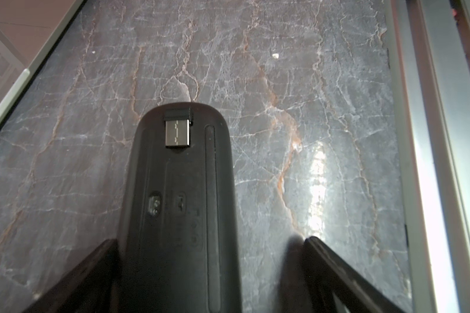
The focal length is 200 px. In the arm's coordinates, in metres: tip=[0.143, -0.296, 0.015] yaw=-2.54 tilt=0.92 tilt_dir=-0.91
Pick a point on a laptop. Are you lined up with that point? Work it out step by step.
Laptop: at (4, 7)
Going straight down, the gripper lands at: (211, 247)
Gap right in the picture ≈ -0.195 m
Gap up in the picture ≈ 0.188 m
Picture right, in the arm's axes = (cos(yaw), sin(yaw)) = (cos(-2.54), sin(-2.54)) = (-0.824, -0.566)
Picture up, in the arm's axes = (-sin(yaw), cos(yaw)) = (0.566, -0.824)
Move = gap right * picture right + gap up * picture up = -0.195 * (-0.824, -0.566) + 0.188 * (0.566, -0.824) = (0.267, -0.045) m
New position = tip + move = (0.143, -0.296) + (0.267, -0.045) = (0.410, -0.341) m
Distance to move = sqrt(0.267^2 + (-0.045)^2) = 0.271 m
Lined up (within 0.02 m)? 0.271 >= 0.02, so no
